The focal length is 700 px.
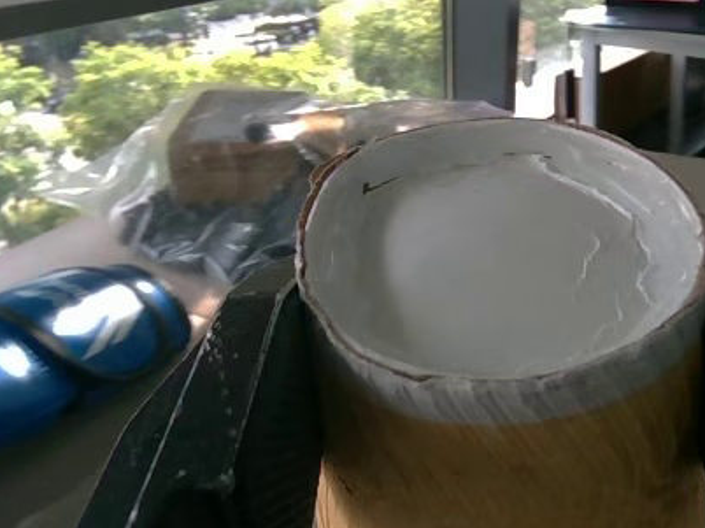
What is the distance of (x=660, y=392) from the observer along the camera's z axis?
7.0cm

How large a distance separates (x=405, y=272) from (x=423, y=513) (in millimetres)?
27

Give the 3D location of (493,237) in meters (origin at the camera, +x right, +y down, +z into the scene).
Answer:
(0.018, -0.003, 0.087)

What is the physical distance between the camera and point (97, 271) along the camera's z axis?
0.404m

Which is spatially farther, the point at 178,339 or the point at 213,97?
the point at 213,97

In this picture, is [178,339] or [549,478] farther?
[178,339]

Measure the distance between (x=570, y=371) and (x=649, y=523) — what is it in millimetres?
25

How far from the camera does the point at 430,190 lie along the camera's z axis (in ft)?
0.312

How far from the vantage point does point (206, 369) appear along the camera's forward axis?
0.070m

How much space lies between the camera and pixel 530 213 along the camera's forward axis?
90 millimetres

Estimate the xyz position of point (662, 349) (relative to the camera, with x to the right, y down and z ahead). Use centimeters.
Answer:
(3.2, 0.9, 6.9)

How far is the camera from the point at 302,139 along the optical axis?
52.0 centimetres

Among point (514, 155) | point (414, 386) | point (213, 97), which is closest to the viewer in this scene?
point (414, 386)

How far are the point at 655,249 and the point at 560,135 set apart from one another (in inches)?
1.00

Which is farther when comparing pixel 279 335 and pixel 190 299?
pixel 190 299

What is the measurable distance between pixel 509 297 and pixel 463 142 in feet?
0.103

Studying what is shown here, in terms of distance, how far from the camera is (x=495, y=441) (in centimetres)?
6.8

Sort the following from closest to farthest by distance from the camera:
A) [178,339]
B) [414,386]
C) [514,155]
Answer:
1. [414,386]
2. [514,155]
3. [178,339]

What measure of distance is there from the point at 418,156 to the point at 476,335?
0.115 feet

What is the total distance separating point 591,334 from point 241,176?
0.452m

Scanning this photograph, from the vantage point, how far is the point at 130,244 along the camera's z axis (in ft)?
1.677

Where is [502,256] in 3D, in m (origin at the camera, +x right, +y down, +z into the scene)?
(0.018, -0.001, 0.084)

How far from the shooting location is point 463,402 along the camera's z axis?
0.220ft
